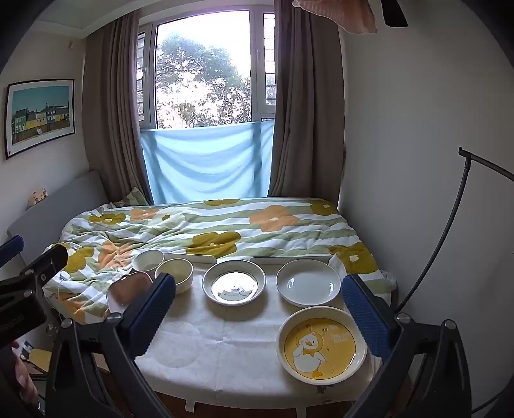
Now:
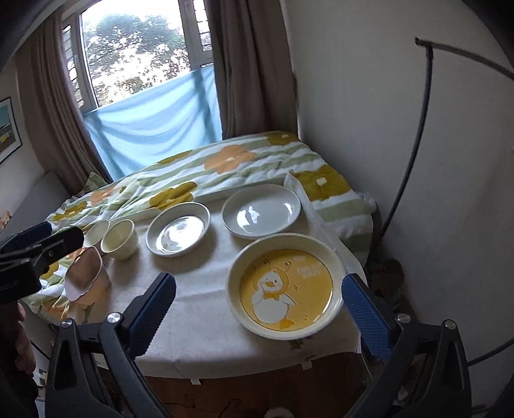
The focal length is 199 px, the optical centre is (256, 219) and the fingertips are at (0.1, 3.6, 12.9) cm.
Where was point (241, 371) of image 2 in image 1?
[272, 405]
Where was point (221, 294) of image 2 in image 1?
[267, 345]
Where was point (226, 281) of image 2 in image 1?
[277, 337]
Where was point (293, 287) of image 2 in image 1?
[326, 348]
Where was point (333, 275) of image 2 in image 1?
[357, 342]
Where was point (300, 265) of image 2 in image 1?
[334, 332]
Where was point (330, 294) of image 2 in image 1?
[353, 357]
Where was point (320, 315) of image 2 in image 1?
[342, 371]
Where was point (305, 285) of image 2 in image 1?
[334, 348]
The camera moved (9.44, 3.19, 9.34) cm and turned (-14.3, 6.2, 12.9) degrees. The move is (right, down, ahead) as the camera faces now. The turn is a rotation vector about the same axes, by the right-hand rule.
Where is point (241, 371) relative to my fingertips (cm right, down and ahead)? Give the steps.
Match in image 1: (272, 405)
Lens distortion: too large to triangulate
Depth ≈ 24.8 cm
Right of the camera ≈ -2.4 cm
Down from the camera ≈ 24.3 cm
Offset = (right, down, depth) - fingertips = (-2.4, 24.3, 24.8) - (0.1, 3.6, 12.9) = (-2.5, 20.7, 11.9) cm
Between the fingers? no
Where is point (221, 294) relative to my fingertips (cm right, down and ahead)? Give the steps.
Match in image 1: (267, 345)
Lens distortion: too large to triangulate
Depth ≈ 33.8 cm
Right of the camera ≈ -6.4 cm
Down from the camera ≈ 13.5 cm
Offset = (right, down, depth) - fingertips = (-6.4, 13.5, 33.8) - (0.1, 3.6, 12.9) = (-6.5, 9.9, 20.9) cm
Between the fingers? no
